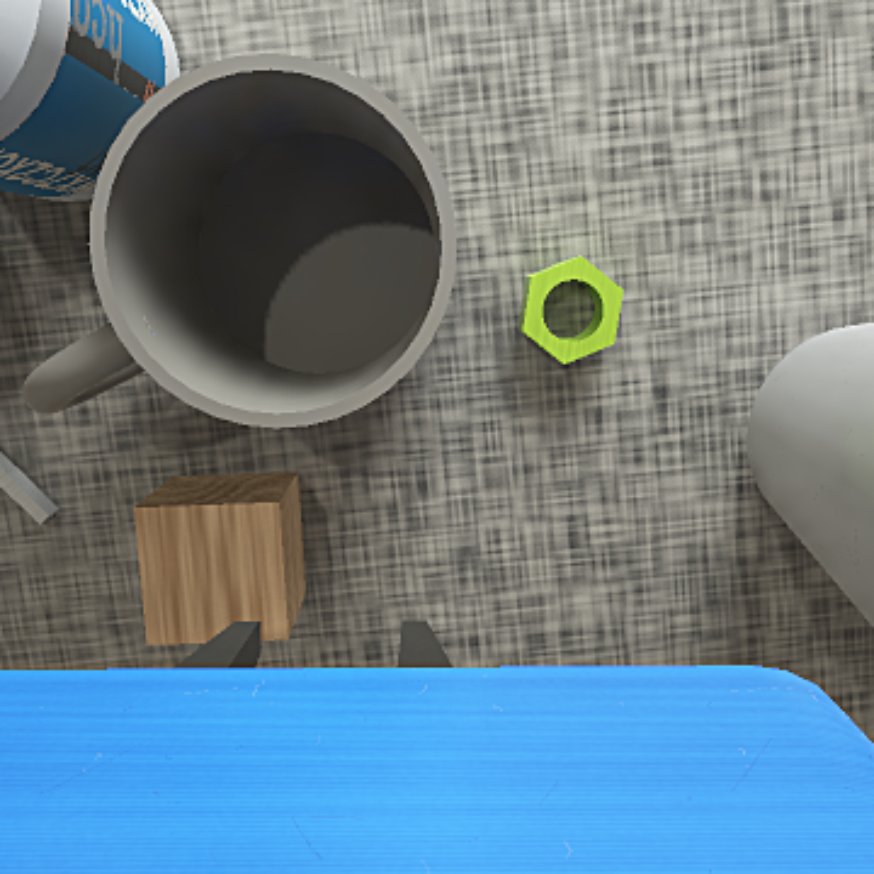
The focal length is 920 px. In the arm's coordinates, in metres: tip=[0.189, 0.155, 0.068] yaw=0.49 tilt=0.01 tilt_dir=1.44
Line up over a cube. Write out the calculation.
Cube: pixel (222, 557)
Spot straight below the gripper: (366, 496)
Offset right in the image ~ -0.036 m
Offset up in the image ~ -0.007 m
Image right, in the arm's axes = (cos(yaw), sin(yaw)) = (cos(0.49), sin(0.49)) = (0.882, 0.471)
Image up, in the arm's axes = (-sin(yaw), cos(yaw)) = (-0.471, 0.882)
Move = offset right * image right + offset up * image up = -0.036 * (0.882, 0.471) + (-0.007) * (-0.471, 0.882) = (-0.028, -0.023) m
Goal = tip + move = (0.189, 0.155) + (-0.028, -0.023) = (0.161, 0.132) m
Length of the move = sqrt((-0.028)**2 + (-0.023)**2) = 0.036 m
Already lined up (within 0.02 m)? 0.036 >= 0.02, so no
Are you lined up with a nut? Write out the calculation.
Nut: pixel (600, 319)
Spot straight below the gripper: (366, 496)
Offset right in the image ~ 0.065 m
Offset up in the image ~ 0.052 m
Image right, in the arm's axes = (cos(yaw), sin(yaw)) = (cos(0.49), sin(0.49)) = (0.882, 0.471)
Image up, in the arm's axes = (-sin(yaw), cos(yaw)) = (-0.471, 0.882)
Move = offset right * image right + offset up * image up = 0.065 * (0.882, 0.471) + 0.052 * (-0.471, 0.882) = (0.033, 0.076) m
Goal = tip + move = (0.189, 0.155) + (0.033, 0.076) = (0.222, 0.231) m
Length of the move = sqrt(0.033**2 + 0.076**2) = 0.083 m
Lined up (within 0.02 m)? 0.083 >= 0.02, so no
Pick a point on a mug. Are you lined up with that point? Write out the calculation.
Mug: pixel (263, 246)
Spot straight below the gripper: (366, 496)
Offset right in the image ~ -0.028 m
Offset up in the image ~ 0.073 m
Image right, in the arm's axes = (cos(yaw), sin(yaw)) = (cos(0.49), sin(0.49)) = (0.882, 0.471)
Image up, in the arm's axes = (-sin(yaw), cos(yaw)) = (-0.471, 0.882)
Move = offset right * image right + offset up * image up = -0.028 * (0.882, 0.471) + 0.073 * (-0.471, 0.882) = (-0.059, 0.051) m
Goal = tip + move = (0.189, 0.155) + (-0.059, 0.051) = (0.130, 0.206) m
Length of the move = sqrt((-0.059)**2 + 0.051**2) = 0.078 m
Lined up (within 0.02 m)? 0.078 >= 0.02, so no
